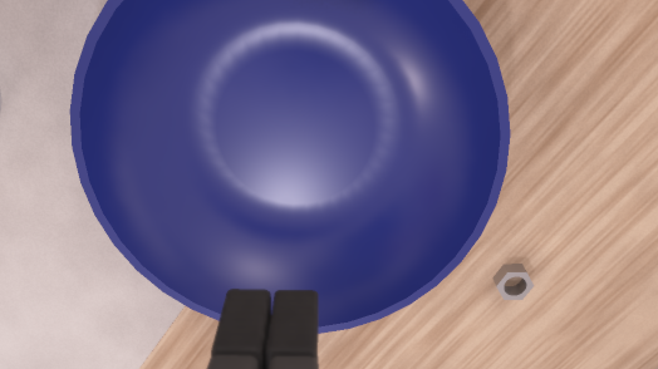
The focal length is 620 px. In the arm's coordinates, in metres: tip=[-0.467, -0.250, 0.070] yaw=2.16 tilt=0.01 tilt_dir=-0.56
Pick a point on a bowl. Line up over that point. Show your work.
Bowl: at (290, 123)
Spot straight below the gripper: (300, 150)
Gap right in the image ~ -0.003 m
Gap up in the image ~ 0.009 m
Image right, in the arm's axes = (cos(yaw), sin(yaw)) = (cos(2.16), sin(2.16)) = (-0.556, 0.831)
Image up, in the arm's axes = (-sin(yaw), cos(yaw)) = (-0.831, -0.556)
Move = gap right * image right + gap up * image up = -0.003 * (-0.556, 0.831) + 0.009 * (-0.831, -0.556) = (-0.006, -0.007) m
Target = tip + move = (-0.467, -0.250) + (-0.006, -0.007) = (-0.473, -0.257) m
Distance to move = sqrt((-0.006)**2 + (-0.007)**2) = 0.009 m
Already lined up (within 0.02 m)? 0.009 < 0.02, so yes
